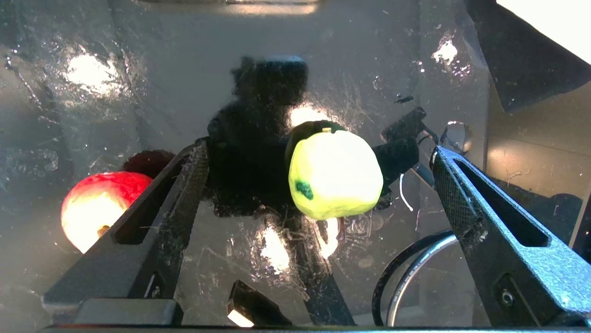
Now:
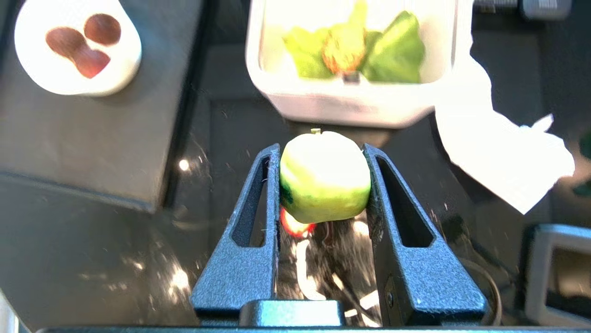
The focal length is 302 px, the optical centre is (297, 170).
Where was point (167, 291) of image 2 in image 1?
out of view
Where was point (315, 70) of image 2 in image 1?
out of view
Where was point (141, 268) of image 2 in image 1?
out of view
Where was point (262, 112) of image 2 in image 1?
out of view
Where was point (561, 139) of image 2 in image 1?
out of view
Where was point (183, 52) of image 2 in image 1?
out of view
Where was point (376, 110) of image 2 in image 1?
out of view
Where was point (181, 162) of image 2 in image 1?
out of view
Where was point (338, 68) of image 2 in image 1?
out of view
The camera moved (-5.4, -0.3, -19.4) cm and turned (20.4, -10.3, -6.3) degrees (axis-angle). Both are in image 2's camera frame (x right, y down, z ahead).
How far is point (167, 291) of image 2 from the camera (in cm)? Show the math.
In image 1: out of view, so can't triangulate
Estimated depth ~ 32.7 cm
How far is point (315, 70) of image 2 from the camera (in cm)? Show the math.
In image 1: out of view, so can't triangulate
Estimated depth ~ 31.1 cm
